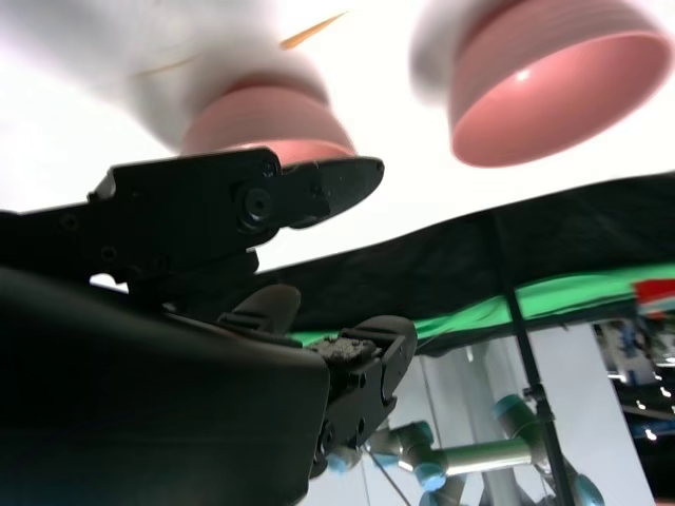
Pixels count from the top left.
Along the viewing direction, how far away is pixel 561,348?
About 1.78 m.

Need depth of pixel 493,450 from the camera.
About 1.24 m.

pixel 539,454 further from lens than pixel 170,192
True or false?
True.

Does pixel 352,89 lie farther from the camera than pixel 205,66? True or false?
True.

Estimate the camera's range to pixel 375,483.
About 2.22 m.

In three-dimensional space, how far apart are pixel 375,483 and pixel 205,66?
About 2.41 m.

